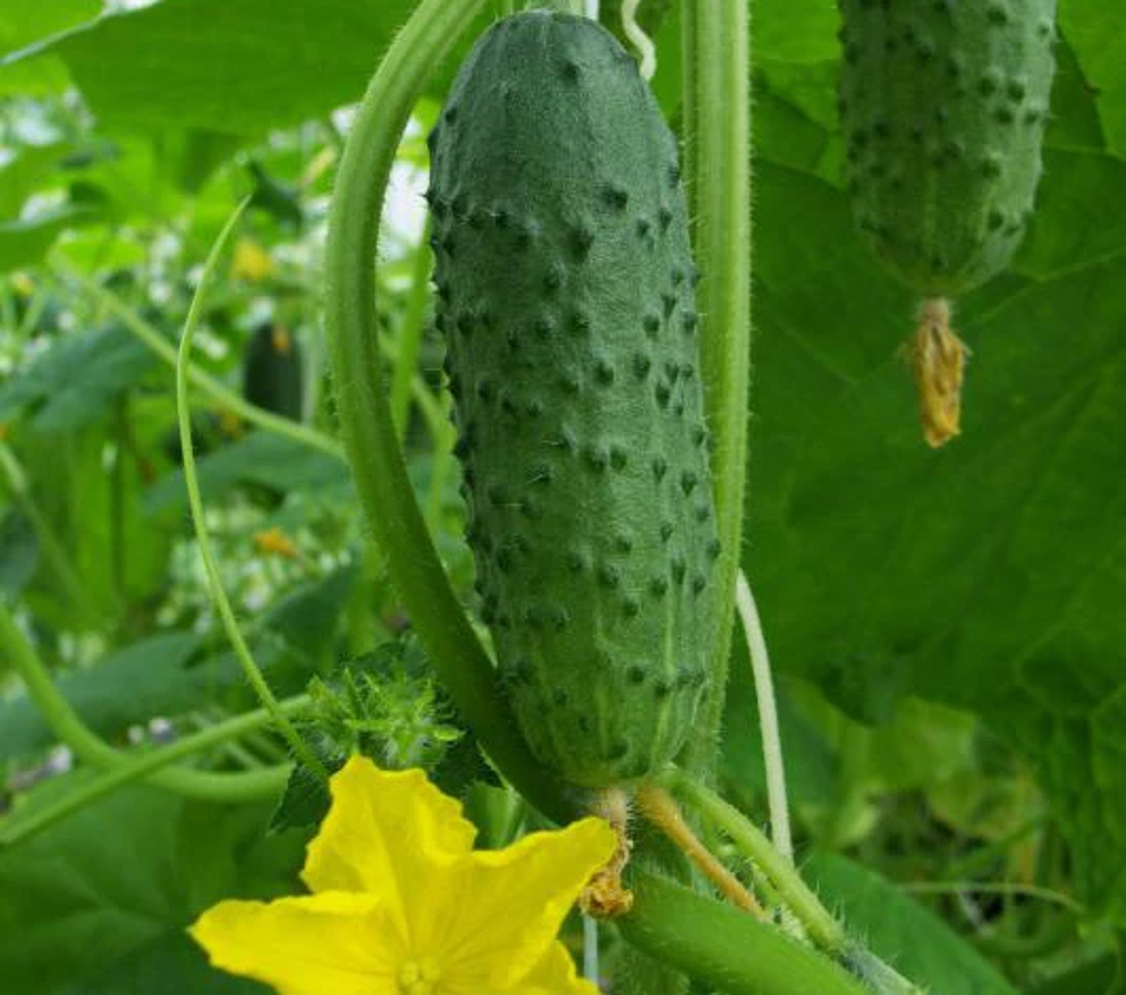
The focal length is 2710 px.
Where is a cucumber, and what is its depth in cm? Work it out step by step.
Position in the image: (574, 392)
Edges: (536, 11), (619, 780)
Size in the image = √((619 − 536)² + (780 − 11)²) = 773 px
Real size ≈ 10.0 cm
Distance = focal length × real size ÷ size in the image = 2710 × 10.0 ÷ 773 = 35.1 cm
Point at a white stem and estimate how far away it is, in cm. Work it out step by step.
Position in the image: (767, 718)
Edges: (741, 572), (788, 858)
Size in the image = √((788 − 741)² + (858 − 572)²) = 290 px
Real size ≈ 4.3 cm
Distance = focal length × real size ÷ size in the image = 2710 × 4.3 ÷ 290 = 40.2 cm
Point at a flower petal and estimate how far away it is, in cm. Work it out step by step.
Position in the image: (513, 902)
Edges: (441, 957), (608, 824)
Size in the image = √((608 − 441)² + (957 − 824)²) = 213 px
Real size ≈ 2.6 cm
Distance = focal length × real size ÷ size in the image = 2710 × 2.6 ÷ 213 = 33.1 cm
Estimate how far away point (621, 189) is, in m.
0.352
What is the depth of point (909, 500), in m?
0.580
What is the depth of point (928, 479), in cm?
57.6
